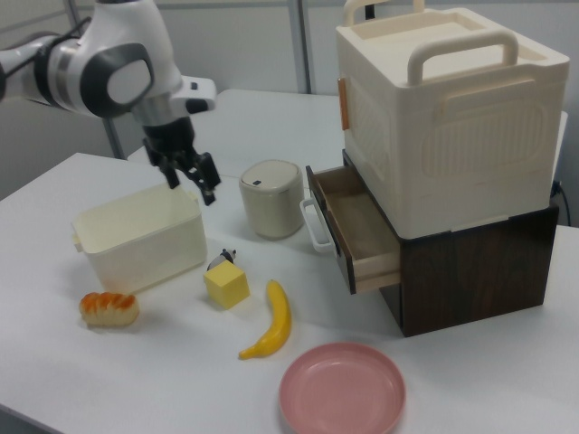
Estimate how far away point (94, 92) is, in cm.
68.6
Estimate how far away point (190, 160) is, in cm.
87.1
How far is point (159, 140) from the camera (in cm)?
84.1
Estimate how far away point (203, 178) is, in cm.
87.1
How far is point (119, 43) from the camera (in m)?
0.705
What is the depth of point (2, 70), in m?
0.695
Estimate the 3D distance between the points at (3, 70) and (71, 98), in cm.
9.1
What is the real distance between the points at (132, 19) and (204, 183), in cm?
27.2
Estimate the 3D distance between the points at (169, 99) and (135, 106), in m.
0.053
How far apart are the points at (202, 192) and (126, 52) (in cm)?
27.1
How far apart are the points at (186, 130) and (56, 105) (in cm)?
19.1
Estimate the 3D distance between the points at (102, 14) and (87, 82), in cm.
9.7
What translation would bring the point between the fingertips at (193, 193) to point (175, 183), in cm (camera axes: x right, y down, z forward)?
-3.5, -2.0, 1.8
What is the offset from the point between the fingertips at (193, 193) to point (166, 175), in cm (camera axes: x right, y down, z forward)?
-4.7, -3.1, -0.2
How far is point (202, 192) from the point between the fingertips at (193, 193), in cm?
5.9
